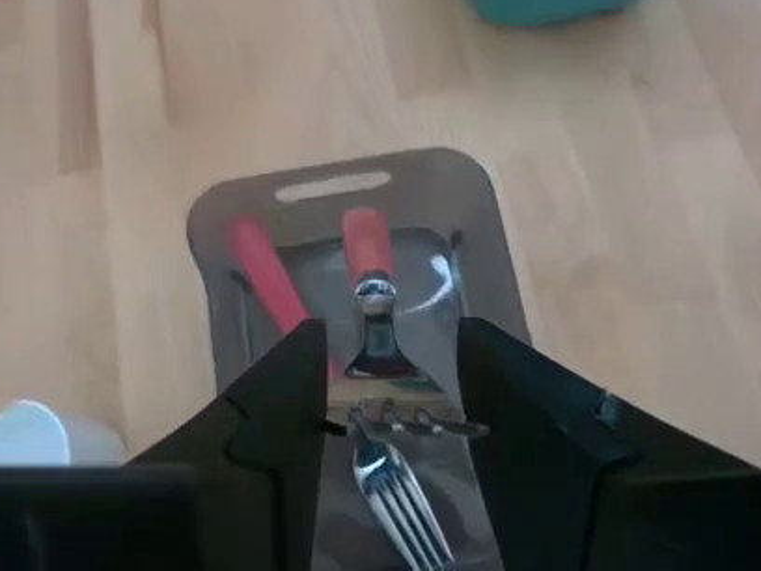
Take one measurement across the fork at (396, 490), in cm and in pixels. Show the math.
Actual span ≈ 2.6 cm
Edge pixels: (370, 507), (414, 480)
Apparent span = √((414 − 370)² + (507 − 480)²) = 52 px
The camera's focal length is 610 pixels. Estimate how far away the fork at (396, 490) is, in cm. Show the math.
Distance from the camera = focal length × actual span / apparent span = 610 × 2.6 / 52 = 30.5 cm
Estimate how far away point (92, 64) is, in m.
0.393
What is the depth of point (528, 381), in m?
0.079
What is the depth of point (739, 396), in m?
0.309
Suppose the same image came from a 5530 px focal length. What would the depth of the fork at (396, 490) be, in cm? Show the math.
Distance from the camera = focal length × actual span / apparent span = 5530 × 2.6 / 52 = 276.5 cm
